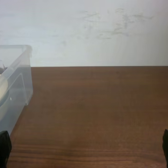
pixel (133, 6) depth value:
52.3 cm
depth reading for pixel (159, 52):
59.9 cm
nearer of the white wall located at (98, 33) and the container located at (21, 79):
The container
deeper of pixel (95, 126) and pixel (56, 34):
Pixel (56, 34)
